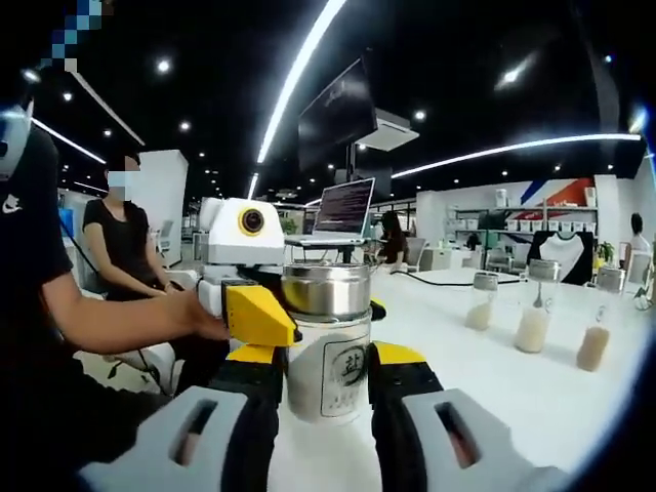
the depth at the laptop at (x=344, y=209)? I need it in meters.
about 0.872 meters

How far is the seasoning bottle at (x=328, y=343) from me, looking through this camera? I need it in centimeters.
about 8.7 centimeters

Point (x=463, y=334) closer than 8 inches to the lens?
no

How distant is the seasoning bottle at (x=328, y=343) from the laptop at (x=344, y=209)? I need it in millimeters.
about 812 millimeters

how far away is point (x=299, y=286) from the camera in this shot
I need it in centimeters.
about 9.1 centimeters

